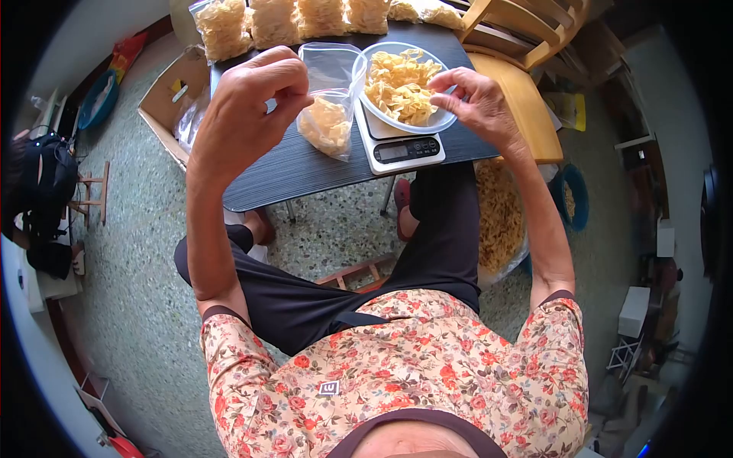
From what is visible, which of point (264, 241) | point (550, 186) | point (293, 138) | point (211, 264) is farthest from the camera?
point (550, 186)

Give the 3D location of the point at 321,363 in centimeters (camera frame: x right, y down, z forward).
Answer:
(-5.3, 17.8, 25.8)

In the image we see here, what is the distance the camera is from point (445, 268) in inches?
17.84

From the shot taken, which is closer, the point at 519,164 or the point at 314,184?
the point at 519,164

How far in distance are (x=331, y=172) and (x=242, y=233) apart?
36.5cm

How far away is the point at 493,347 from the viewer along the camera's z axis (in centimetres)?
22.8

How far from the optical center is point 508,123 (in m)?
0.218

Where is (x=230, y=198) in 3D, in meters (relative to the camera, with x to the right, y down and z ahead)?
(-0.213, -0.041, 0.331)

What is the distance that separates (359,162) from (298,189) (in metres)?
0.108

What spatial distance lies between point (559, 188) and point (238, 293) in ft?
5.381

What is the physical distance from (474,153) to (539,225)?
22.6cm

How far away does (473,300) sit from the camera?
456mm

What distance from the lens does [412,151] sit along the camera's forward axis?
37.2 cm

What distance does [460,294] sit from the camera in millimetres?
451

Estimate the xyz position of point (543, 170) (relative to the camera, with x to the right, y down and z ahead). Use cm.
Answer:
(93.7, -27.8, 93.5)

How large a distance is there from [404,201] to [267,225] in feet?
1.661

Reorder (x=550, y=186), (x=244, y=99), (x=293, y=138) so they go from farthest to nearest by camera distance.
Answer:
(x=550, y=186), (x=293, y=138), (x=244, y=99)

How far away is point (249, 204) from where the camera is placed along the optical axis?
0.335 meters

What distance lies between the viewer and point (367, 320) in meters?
0.342

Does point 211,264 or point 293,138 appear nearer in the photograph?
point 211,264

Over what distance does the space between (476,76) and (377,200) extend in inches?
27.79

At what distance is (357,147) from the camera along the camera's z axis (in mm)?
373

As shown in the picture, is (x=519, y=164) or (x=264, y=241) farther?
(x=264, y=241)
